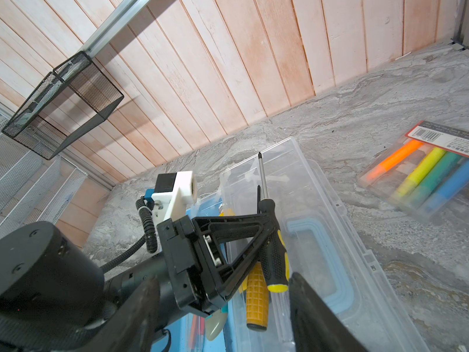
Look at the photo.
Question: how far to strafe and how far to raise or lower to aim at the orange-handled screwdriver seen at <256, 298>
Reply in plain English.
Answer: The sideways and vertical offset from the gripper's axis to the orange-handled screwdriver seen at <256, 298> is 3.7 centimetres right and 9.9 centimetres down.

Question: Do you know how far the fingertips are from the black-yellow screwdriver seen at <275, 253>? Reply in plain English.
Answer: The black-yellow screwdriver seen at <275, 253> is located 10.1 centimetres from the end effector's fingertips.

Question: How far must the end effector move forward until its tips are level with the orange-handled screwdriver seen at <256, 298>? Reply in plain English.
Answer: Projected onto the approach axis, the distance from the fingertips to the orange-handled screwdriver seen at <256, 298> comes to 5.6 centimetres.

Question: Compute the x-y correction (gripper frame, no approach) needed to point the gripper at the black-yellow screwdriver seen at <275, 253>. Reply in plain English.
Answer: Aligning the claw with the black-yellow screwdriver seen at <275, 253> in the end effector's frame takes 5.2 centimetres right and 5.5 centimetres down.

